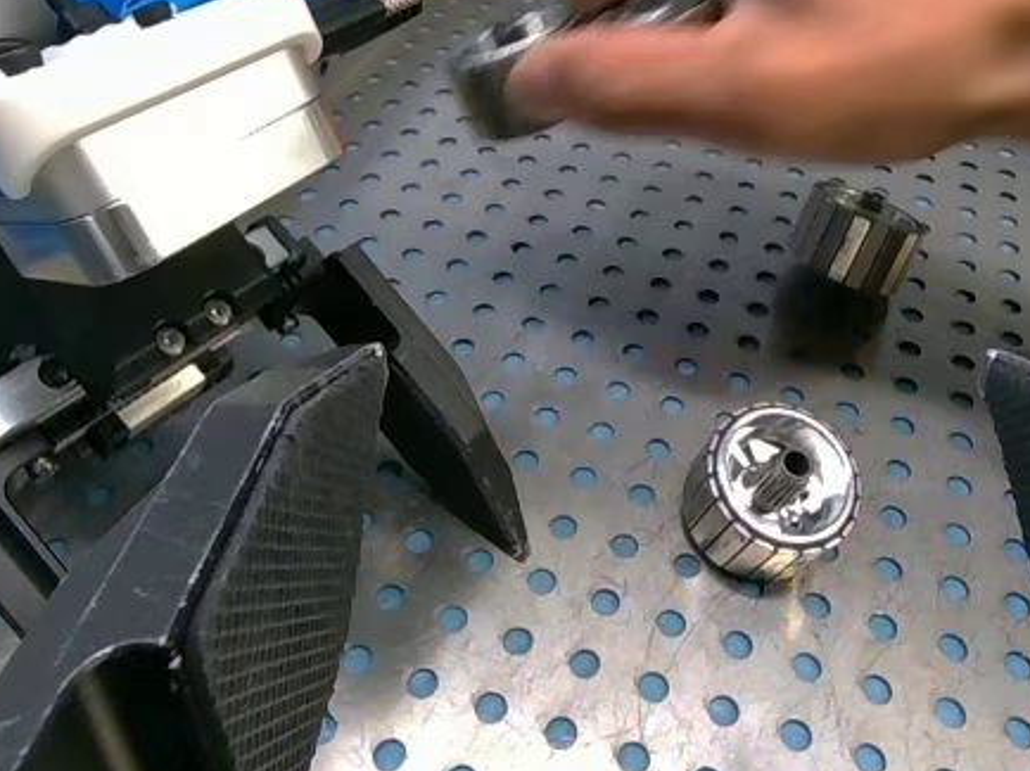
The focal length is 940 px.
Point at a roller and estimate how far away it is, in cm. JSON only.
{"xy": [770, 489], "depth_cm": 20.3}
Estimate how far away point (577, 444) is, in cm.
23.8
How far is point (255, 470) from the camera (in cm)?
7.2
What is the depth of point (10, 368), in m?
0.165
